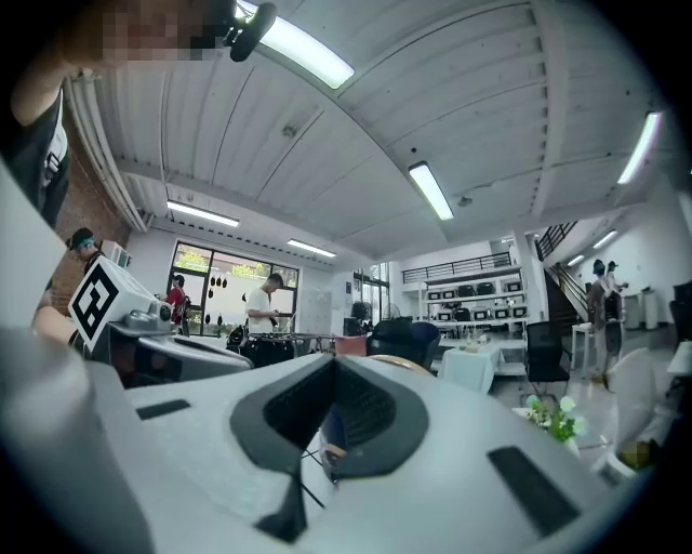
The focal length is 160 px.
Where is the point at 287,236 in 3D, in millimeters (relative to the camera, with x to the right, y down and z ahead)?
(-1150, -881, 3527)

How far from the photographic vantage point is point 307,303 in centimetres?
479.3

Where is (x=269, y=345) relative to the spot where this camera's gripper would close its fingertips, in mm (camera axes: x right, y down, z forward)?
(-653, 625, 1331)

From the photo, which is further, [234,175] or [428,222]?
[428,222]

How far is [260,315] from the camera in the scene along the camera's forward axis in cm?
174.9

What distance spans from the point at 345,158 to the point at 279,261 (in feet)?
11.25

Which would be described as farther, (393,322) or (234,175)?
(234,175)

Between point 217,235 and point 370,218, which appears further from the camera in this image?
point 217,235

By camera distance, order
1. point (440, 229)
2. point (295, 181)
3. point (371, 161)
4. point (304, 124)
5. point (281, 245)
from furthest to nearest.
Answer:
point (281, 245), point (440, 229), point (295, 181), point (371, 161), point (304, 124)

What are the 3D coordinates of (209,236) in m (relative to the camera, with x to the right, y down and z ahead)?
(-3.026, -0.920, 3.194)

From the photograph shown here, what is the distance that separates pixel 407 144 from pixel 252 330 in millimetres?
2701

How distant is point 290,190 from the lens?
2153mm

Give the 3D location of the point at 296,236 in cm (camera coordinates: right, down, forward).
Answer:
(-87.9, -83.2, 335.7)

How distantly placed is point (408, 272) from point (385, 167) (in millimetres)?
6650

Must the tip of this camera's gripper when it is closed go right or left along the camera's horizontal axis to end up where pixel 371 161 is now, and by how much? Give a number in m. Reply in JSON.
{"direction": "right", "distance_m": 0.388}

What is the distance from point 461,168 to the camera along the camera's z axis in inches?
59.27

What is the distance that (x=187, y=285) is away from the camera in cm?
300.1

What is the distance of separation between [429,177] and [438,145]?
42.9cm

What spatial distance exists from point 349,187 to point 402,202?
860mm

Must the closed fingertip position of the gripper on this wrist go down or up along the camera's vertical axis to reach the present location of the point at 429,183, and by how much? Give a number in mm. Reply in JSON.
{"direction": "up", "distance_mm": 1021}

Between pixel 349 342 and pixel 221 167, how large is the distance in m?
3.13

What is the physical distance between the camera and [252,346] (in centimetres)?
136.4

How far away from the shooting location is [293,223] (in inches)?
109.55

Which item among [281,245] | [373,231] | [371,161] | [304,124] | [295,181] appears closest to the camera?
[304,124]

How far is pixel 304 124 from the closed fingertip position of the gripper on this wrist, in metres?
1.90

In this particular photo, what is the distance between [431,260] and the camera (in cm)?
757.2

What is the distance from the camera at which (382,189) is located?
6.747ft
